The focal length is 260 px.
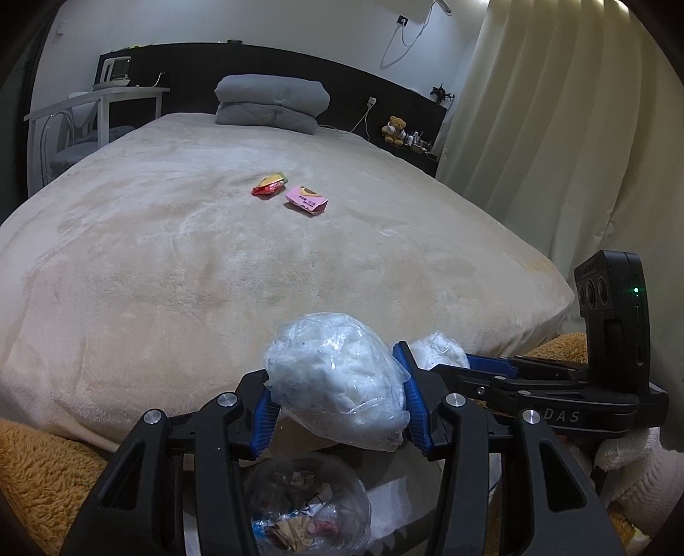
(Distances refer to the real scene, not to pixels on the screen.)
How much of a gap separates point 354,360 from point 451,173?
2228 millimetres

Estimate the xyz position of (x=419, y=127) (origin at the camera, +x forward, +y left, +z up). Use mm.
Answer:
(2061, -696, 1458)

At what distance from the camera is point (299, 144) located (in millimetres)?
921

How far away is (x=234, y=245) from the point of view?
0.289 metres

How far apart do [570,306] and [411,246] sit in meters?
0.597

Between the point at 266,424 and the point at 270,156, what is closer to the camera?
the point at 266,424

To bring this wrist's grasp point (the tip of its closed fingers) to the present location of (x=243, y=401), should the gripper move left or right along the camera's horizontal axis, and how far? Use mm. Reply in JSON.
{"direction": "left", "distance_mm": 32}

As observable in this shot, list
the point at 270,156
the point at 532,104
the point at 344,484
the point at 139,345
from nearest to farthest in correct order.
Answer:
the point at 139,345 < the point at 344,484 < the point at 270,156 < the point at 532,104

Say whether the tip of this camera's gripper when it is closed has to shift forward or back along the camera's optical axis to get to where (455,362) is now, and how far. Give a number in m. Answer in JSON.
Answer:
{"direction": "forward", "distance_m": 0.040}

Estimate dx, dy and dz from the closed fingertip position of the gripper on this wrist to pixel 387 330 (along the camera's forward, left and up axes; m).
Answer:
(0.150, -0.047, -0.015)

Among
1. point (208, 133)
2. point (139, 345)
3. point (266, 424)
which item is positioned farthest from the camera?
point (208, 133)

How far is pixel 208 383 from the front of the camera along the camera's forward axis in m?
0.179

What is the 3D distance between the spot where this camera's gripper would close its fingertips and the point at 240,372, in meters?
0.114

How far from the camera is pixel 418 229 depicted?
49.9 centimetres

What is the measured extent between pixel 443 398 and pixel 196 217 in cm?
35.8

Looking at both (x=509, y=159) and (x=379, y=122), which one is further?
(x=379, y=122)

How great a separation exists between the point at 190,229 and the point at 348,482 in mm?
516

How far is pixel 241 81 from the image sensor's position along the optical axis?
1084mm

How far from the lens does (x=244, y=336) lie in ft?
0.720

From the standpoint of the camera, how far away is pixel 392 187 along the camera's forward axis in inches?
27.99

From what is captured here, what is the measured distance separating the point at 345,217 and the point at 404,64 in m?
2.232

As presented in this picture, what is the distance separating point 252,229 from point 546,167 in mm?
1520

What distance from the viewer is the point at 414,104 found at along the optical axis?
1.904 metres

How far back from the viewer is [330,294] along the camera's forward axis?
0.286 m

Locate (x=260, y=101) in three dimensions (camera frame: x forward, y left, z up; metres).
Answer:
(1.187, 0.476, 1.046)

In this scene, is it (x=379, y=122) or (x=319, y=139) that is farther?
(x=379, y=122)

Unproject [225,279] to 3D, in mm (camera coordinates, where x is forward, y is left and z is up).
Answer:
(249, 120, 6)
